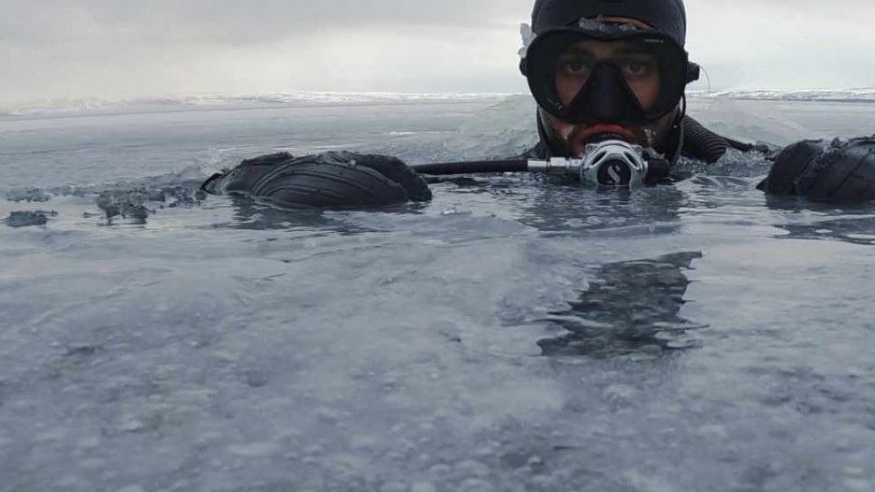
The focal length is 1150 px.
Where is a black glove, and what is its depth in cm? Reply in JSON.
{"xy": [323, 180], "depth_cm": 108.1}
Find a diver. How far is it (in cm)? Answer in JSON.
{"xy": [603, 108], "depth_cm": 120.8}
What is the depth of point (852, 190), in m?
1.134
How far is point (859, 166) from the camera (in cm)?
113.3
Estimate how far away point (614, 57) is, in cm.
119.3
